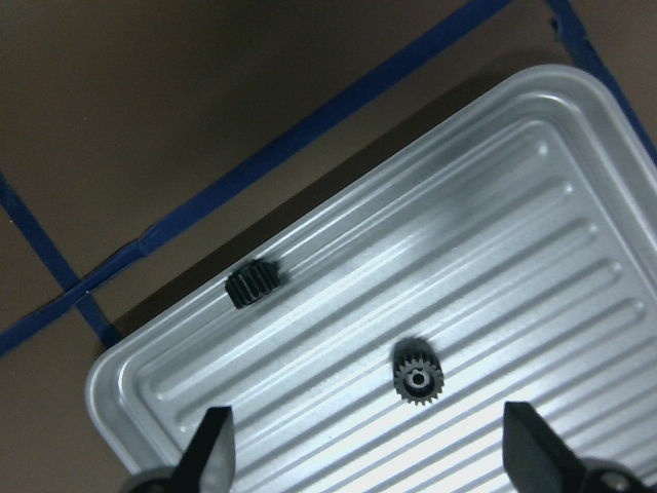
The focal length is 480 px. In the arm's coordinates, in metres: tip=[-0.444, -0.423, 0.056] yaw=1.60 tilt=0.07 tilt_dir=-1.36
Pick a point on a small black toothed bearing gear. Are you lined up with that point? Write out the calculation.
Small black toothed bearing gear: at (418, 380)
Where the gripper would land: (366, 356)
Gap right in the image ~ 0.023 m
Gap up in the image ~ -0.009 m
Image right, in the arm's axes = (cos(yaw), sin(yaw)) = (cos(1.60), sin(1.60)) = (-0.029, 1.000)
Image up, in the arm's axes = (-sin(yaw), cos(yaw)) = (-1.000, -0.029)
Move = gap right * image right + gap up * image up = 0.023 * (-0.029, 1.000) + (-0.009) * (-1.000, -0.029) = (0.008, 0.023) m
Goal = tip + move = (-0.444, -0.423) + (0.008, 0.023) = (-0.436, -0.400) m
Distance to move = sqrt(0.008**2 + 0.023**2) = 0.024 m
Lined up (within 0.02 m)? 0.024 >= 0.02, so no
